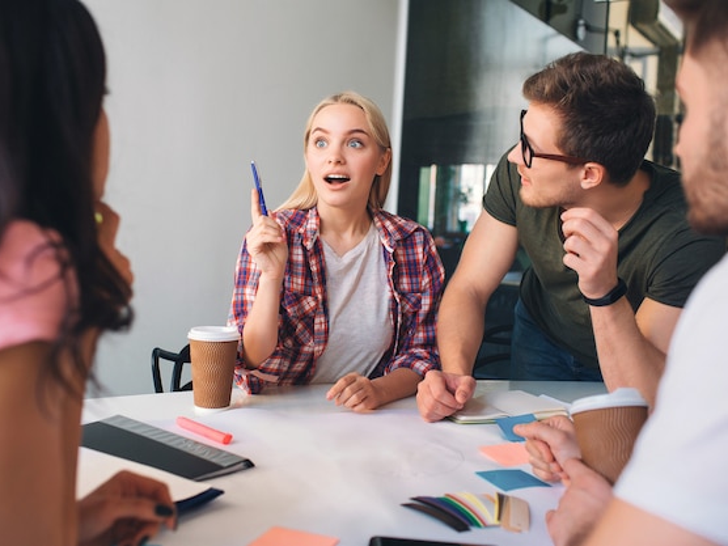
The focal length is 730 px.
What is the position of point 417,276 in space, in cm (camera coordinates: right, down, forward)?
(16, 1, 216)

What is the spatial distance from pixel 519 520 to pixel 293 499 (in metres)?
0.32

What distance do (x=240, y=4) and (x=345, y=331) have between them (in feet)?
6.79

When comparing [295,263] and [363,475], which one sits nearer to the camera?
[363,475]

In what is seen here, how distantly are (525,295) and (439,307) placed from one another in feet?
1.37

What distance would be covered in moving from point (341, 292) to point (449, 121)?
7.93 ft

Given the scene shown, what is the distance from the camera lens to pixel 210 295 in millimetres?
3471

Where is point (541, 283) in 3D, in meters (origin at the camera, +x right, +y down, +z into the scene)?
(0.57, 0.03, 2.34)

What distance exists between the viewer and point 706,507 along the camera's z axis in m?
0.61

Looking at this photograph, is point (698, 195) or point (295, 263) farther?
point (295, 263)

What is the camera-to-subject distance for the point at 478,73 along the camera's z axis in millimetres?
4160

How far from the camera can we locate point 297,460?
4.03 feet

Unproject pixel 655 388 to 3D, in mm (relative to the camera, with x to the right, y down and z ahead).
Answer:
(635, 251, 1596)

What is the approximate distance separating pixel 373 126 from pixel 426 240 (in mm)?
376

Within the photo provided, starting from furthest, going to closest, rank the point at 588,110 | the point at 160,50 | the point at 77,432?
the point at 160,50 > the point at 588,110 > the point at 77,432

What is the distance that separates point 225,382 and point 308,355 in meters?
0.49

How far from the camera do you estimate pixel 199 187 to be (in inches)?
132

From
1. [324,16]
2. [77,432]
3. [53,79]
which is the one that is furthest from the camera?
[324,16]

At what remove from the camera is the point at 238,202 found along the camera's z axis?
3.52 m

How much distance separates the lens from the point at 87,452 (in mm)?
1183

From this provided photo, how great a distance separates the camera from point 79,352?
65 centimetres

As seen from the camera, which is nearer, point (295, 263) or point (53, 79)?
point (53, 79)

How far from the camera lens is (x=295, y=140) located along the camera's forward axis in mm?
3774
